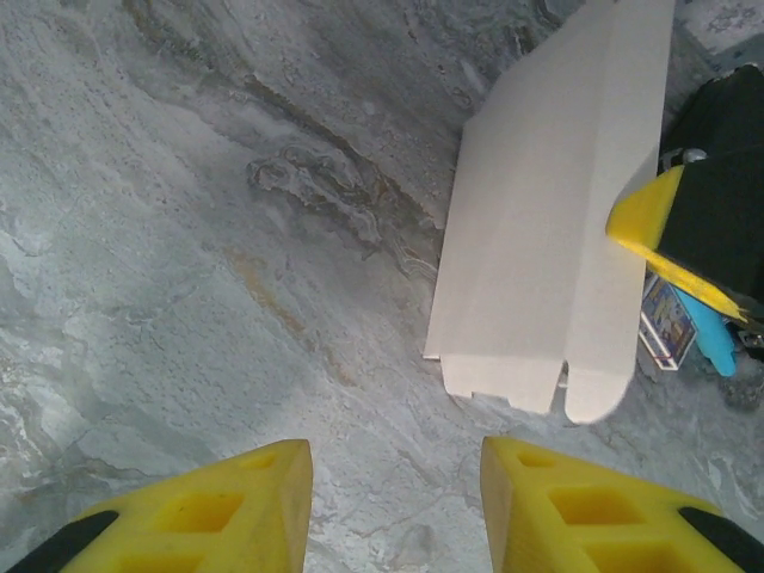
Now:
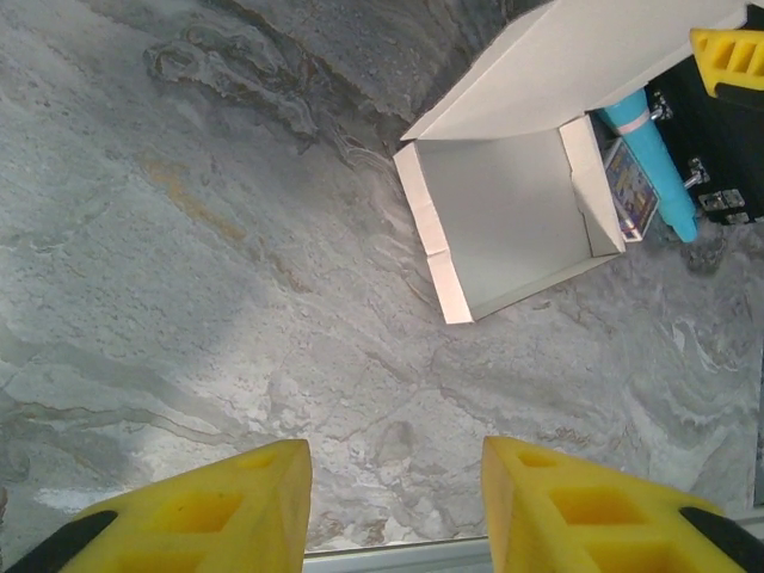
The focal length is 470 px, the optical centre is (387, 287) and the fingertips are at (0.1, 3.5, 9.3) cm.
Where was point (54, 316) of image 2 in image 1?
[131, 382]
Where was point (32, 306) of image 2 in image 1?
[116, 370]
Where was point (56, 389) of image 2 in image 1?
[119, 449]
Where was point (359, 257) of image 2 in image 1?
[403, 358]
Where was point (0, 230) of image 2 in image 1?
[106, 302]
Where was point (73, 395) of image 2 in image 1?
[132, 457]
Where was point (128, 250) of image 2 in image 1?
[203, 329]
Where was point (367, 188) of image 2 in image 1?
[418, 295]
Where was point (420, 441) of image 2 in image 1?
[440, 548]
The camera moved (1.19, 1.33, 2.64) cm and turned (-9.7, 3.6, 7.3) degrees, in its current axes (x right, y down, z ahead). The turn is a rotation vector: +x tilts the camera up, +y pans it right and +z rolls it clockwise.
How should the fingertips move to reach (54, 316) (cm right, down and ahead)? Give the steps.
In image 1: (131, 382)
Lens distortion: small
With the camera's turn undone = (131, 382) rotated by (9.7, -3.6, -7.3) degrees = (108, 337)
Parallax in x = 108 - 54 = 54 px
Pixels from centre = 108 - 387 = -279 px
Depth = (focal length * move right - pixels from centre * move ahead) / parallax = (470 * 1.19 - (-279) * 2.64) / 54 = (559.3 - (-736.56)) / 54 = 1295.86 / 54 = 24.0 cm
Right of the camera: about -17.2 cm
Down from the camera: about 1.5 cm
From the fingertips = (right, down, depth) - fingertips = (-17.2, 1.5, 24.0) - (0.1, 3.5, 9.3) = (-17.3, -2.0, 14.7) cm
Would the fingertips close on that exact spot? no
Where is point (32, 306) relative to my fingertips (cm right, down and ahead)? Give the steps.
In image 1: (116, 370)
Lens distortion: small
With the camera's turn undone = (116, 370) rotated by (9.7, -3.6, -7.3) degrees = (90, 327)
Parallax in x = 90 - 32 = 58 px
Pixels from centre = 90 - 387 = -297 px
Depth = (focal length * move right - pixels from centre * move ahead) / parallax = (470 * 1.19 - (-297) * 2.64) / 58 = (559.3 - (-784.08)) / 58 = 1343.38 / 58 = 23.2 cm
Right of the camera: about -17.8 cm
Down from the camera: about 0.9 cm
From the fingertips = (right, down, depth) - fingertips = (-17.8, 0.9, 23.2) - (0.1, 3.5, 9.3) = (-17.9, -2.6, 13.9) cm
Would the fingertips close on that exact spot? no
